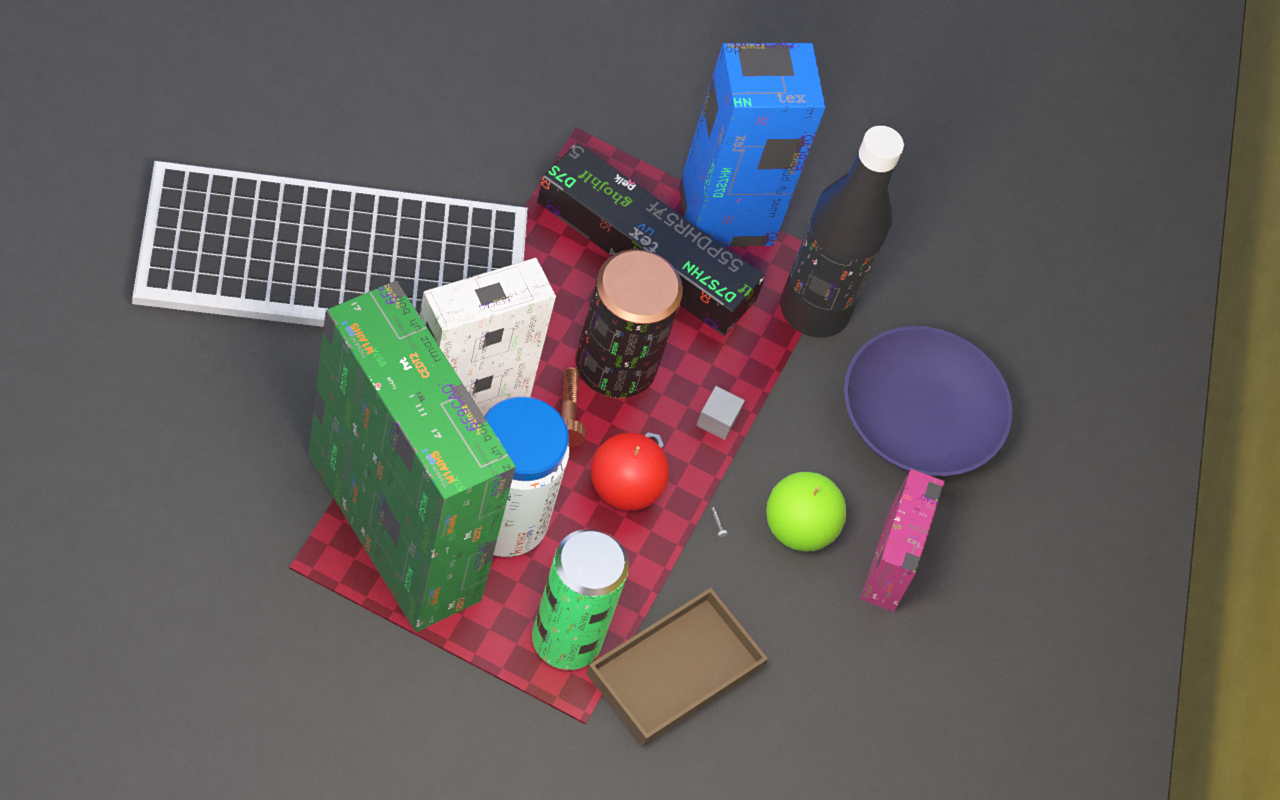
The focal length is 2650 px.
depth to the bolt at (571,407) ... 2.06 meters.
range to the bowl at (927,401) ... 2.14 meters.
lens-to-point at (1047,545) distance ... 2.10 meters.
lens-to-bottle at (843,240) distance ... 2.04 meters.
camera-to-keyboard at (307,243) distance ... 2.10 meters.
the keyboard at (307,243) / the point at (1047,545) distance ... 0.63 meters.
